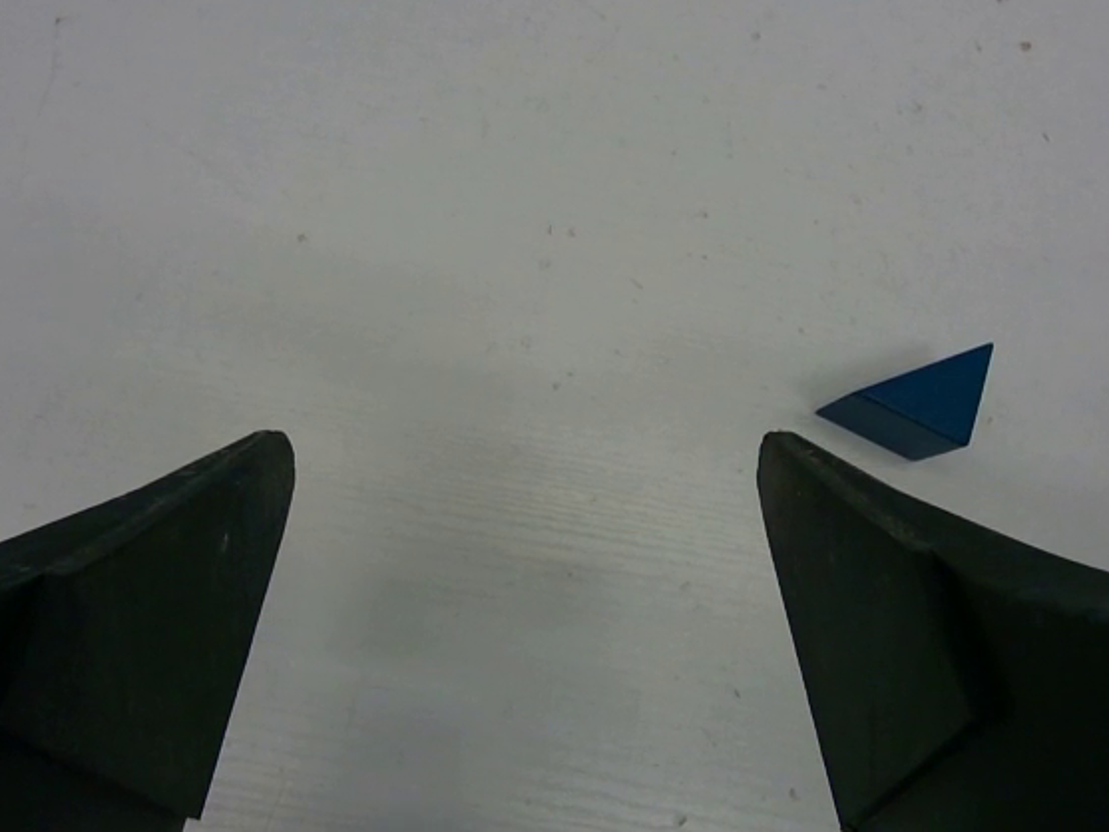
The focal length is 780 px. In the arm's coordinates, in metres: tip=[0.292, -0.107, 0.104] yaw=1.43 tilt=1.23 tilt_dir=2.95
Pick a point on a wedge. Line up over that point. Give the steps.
Wedge: at (916, 405)
Spot straight below the gripper: (488, 562)
Offset right in the picture ≈ 0.137 m
Offset up in the picture ≈ 0.048 m
Picture right, in the arm's axes = (cos(yaw), sin(yaw)) = (cos(1.43), sin(1.43)) = (0.140, 0.990)
Picture up, in the arm's axes = (-sin(yaw), cos(yaw)) = (-0.990, 0.140)
Move = offset right × picture right + offset up × picture up = 0.137 × (0.140, 0.990) + 0.048 × (-0.990, 0.140) = (-0.028, 0.142) m
Goal = tip + move = (0.292, -0.107) + (-0.028, 0.142) = (0.264, 0.035) m
Length of the move = √((-0.028)² + 0.142²) = 0.145 m
Already lined up (within 0.02 m)? 0.145 ≥ 0.02, so no
